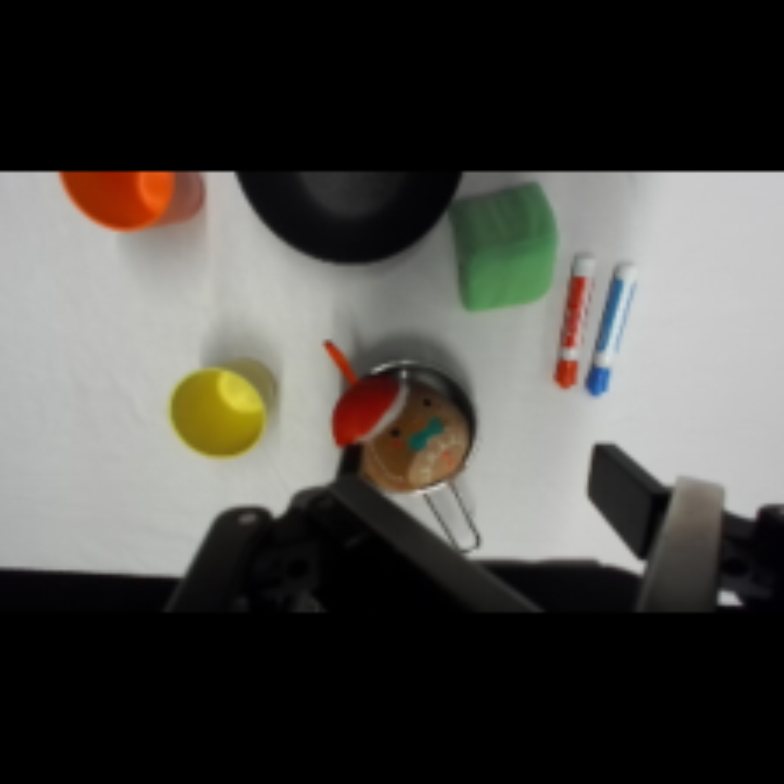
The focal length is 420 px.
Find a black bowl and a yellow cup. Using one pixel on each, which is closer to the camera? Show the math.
Black bowl: at (351, 215), depth ≈ 37.7 cm
Yellow cup: at (218, 411), depth ≈ 41.8 cm
Depths: 37.7 < 41.8
Answer: black bowl
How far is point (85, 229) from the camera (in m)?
0.378
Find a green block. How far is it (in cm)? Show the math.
Pixel: (505, 246)
Edges: (457, 253), (555, 240)
Span in pixels = sqrt((555 - 457)^2 + (253 - 240)^2) = 99 px
Real span ≈ 8.0 cm
Distance = focal length * real span / span in pixels = 420 * 8.0 / 99 = 33.9 cm
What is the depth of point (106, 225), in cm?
30.7
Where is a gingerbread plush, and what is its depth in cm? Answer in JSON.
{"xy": [425, 449], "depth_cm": 37.1}
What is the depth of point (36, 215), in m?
0.374
